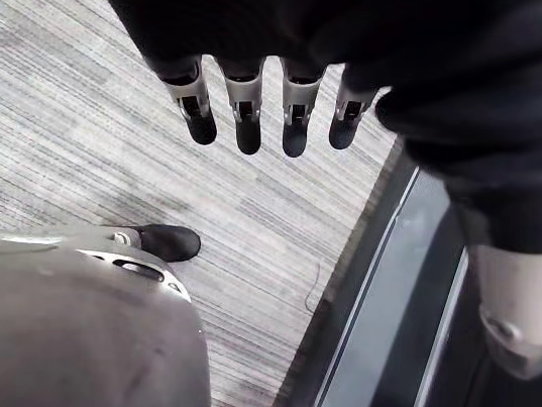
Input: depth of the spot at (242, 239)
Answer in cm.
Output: 63.4 cm
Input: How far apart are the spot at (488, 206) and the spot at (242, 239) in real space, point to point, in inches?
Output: 22.8 in
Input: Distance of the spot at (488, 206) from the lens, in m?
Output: 0.069 m
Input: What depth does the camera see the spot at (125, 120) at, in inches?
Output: 23.5 in
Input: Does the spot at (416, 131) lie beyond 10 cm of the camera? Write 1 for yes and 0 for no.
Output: 0
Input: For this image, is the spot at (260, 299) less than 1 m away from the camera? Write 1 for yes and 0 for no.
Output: 1
